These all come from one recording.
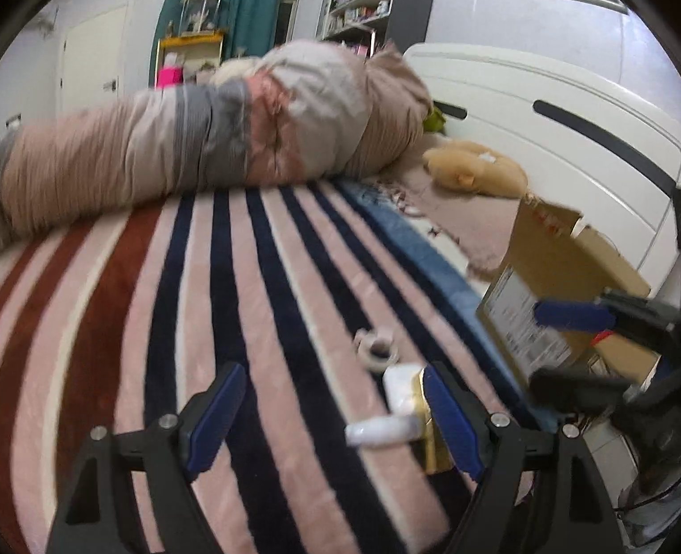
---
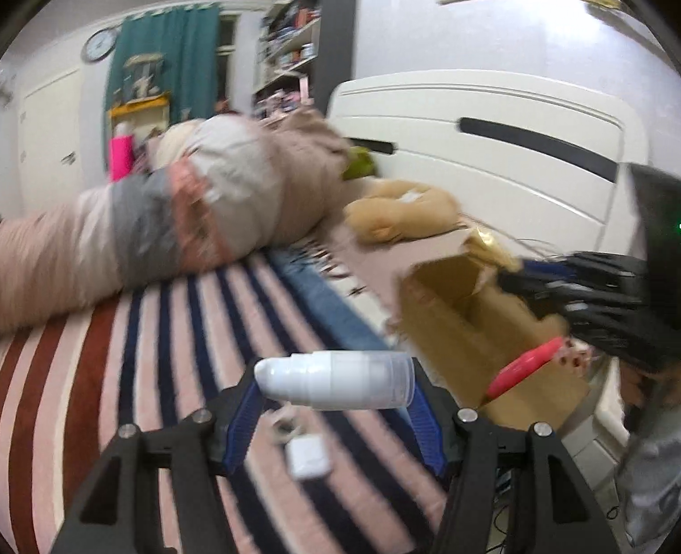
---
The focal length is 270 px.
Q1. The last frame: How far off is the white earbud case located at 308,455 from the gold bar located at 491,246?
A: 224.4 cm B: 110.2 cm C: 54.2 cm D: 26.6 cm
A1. D

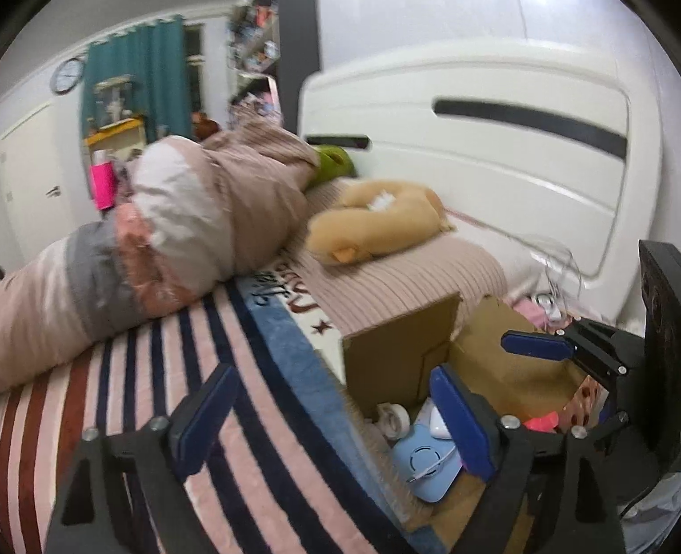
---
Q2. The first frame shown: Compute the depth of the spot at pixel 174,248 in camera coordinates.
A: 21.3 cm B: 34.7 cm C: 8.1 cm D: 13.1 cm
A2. B

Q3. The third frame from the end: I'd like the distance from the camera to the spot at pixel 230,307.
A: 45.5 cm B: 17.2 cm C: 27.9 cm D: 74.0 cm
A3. C

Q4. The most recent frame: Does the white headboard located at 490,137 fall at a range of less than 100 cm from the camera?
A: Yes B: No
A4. A

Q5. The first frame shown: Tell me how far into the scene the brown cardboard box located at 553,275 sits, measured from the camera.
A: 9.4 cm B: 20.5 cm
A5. B

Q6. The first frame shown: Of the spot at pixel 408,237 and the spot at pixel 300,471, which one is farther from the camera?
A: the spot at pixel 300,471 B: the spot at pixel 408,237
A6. B

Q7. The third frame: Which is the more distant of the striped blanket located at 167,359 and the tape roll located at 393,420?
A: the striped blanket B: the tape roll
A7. A

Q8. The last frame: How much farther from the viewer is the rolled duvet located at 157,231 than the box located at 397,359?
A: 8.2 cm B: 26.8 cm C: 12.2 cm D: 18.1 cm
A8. D

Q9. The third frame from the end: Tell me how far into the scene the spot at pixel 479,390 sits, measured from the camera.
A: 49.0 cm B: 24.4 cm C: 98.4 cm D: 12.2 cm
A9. B

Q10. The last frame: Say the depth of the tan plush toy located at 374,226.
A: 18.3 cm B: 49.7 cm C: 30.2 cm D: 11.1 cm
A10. B

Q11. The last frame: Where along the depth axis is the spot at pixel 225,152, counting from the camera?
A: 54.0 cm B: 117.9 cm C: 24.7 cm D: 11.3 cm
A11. A

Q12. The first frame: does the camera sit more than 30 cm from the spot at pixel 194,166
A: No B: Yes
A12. B

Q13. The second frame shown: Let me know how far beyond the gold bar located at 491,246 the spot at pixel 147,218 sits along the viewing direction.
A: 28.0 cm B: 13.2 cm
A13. A

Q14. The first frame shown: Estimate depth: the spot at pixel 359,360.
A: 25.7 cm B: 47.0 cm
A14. A

